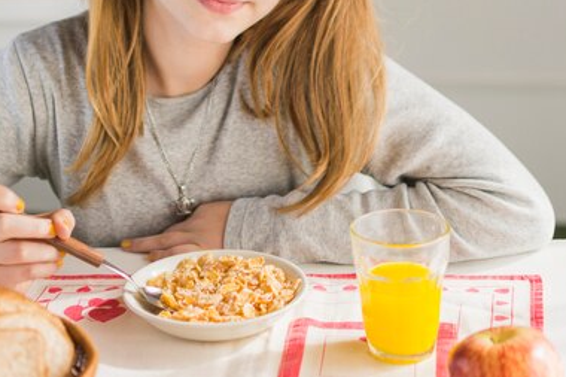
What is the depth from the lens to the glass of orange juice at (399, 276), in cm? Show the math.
Opposite edges: (397, 208), (397, 363)
Real size across the line of sight ≈ 12.3 cm
Apparent size = 363 − 208 = 155 px
Focal length ≈ 1220 px
Depth = focal length × real size ÷ apparent size = 1220 × 12.3 ÷ 155 = 96.8 cm
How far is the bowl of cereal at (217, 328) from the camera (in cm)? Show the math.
Opposite edges: (122, 293), (305, 293)
Real size across the line of sight ≈ 15.7 cm
Apparent size = 305 − 122 = 183 px
Depth = focal length × real size ÷ apparent size = 1220 × 15.7 ÷ 183 = 104.7 cm
